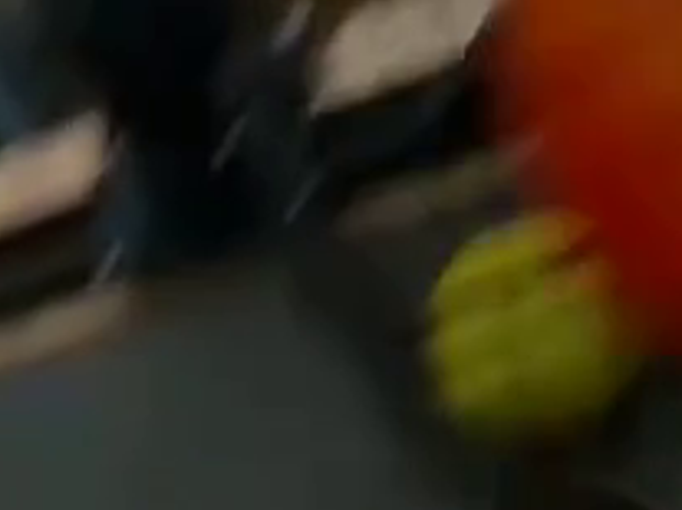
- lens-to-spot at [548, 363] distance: 38.2 cm.
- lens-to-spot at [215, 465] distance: 45.1 cm.
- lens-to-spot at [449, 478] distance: 41.2 cm.
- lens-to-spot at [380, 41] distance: 66.0 cm.
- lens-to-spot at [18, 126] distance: 239.6 cm.
